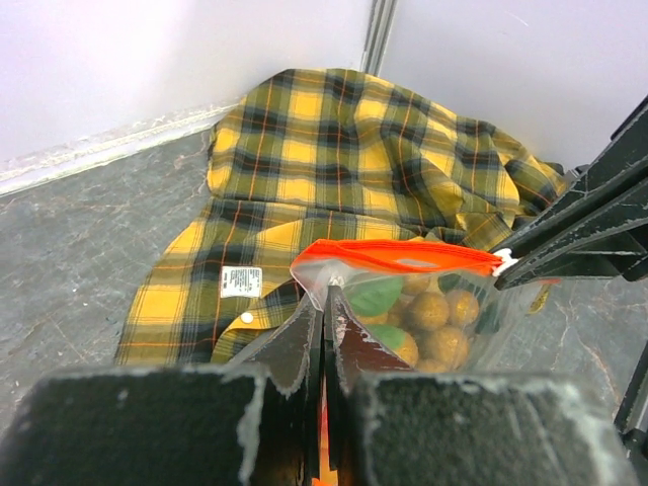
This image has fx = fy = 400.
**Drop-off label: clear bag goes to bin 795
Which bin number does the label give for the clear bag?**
Bin 795

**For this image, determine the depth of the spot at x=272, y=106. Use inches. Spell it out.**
Twenty-seven inches.

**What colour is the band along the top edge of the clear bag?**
Bright orange

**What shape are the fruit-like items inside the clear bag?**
They are round, like small balls.

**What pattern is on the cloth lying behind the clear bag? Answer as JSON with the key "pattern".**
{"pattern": "plaid"}

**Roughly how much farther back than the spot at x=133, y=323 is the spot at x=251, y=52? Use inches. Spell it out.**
Ten inches.

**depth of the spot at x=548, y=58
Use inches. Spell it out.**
Twenty-six inches.

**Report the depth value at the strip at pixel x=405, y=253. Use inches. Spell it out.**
Seven inches.

